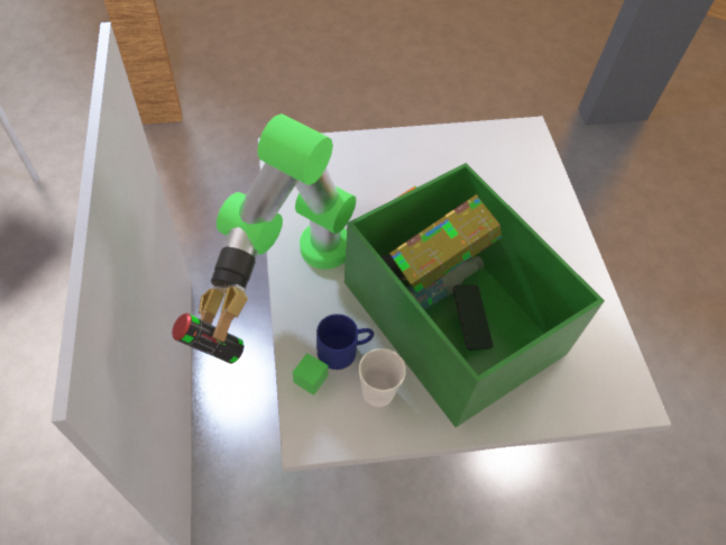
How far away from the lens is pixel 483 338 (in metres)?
1.39

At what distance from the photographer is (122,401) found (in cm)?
120.4

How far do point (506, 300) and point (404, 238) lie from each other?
10.35 inches

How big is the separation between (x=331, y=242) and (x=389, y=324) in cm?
23.5

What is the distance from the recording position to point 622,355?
1.41 meters

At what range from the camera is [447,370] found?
120.3cm

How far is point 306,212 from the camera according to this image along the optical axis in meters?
1.36

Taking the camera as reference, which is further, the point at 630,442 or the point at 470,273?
the point at 630,442

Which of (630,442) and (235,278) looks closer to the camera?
(235,278)

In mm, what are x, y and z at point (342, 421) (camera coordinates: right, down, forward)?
(-40, 295, 1293)

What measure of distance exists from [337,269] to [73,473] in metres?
1.06

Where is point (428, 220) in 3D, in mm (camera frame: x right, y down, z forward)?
(145, -116, 1470)

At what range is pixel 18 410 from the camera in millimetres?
1963

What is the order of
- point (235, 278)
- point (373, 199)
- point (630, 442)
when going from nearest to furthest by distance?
point (235, 278), point (373, 199), point (630, 442)

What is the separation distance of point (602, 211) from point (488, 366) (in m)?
1.38

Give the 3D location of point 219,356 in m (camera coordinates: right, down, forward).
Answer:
(-0.267, 0.156, 1.200)

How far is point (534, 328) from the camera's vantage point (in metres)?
1.43

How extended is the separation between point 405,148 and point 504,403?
71.5 centimetres

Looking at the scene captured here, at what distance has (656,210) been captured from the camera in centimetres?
253.3

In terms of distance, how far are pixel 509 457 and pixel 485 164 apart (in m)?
0.88

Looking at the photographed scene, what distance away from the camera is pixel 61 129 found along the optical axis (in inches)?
103.00

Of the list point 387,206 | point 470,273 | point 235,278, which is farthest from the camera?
point 470,273
